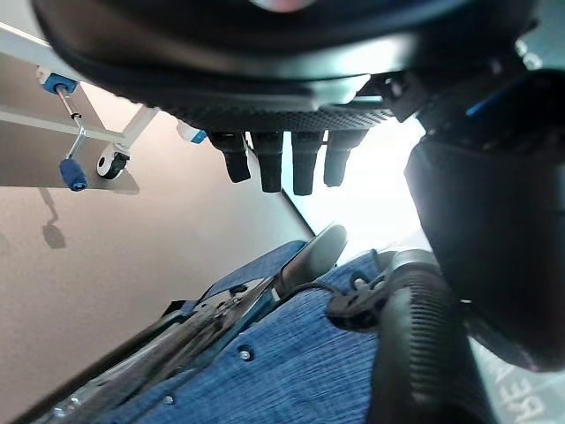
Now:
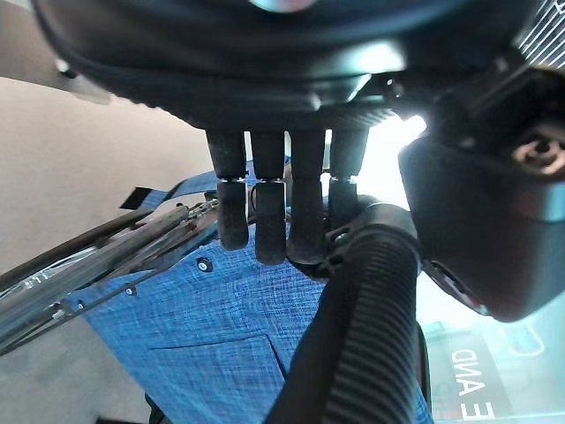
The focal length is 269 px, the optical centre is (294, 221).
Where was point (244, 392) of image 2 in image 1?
hidden
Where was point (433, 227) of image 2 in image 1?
on the gripper
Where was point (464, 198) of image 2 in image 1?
on the gripper
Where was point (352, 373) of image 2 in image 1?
on the gripper
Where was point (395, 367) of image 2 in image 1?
on the gripper
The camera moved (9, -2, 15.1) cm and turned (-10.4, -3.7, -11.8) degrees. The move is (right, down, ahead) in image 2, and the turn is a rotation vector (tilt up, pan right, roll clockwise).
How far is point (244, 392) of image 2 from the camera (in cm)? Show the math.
In image 1: hidden, so can't triangulate
Estimated depth ~ 27.0 cm
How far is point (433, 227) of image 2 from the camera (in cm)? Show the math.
In image 1: it moves with the camera, so can't triangulate
Estimated depth ~ 7.2 cm
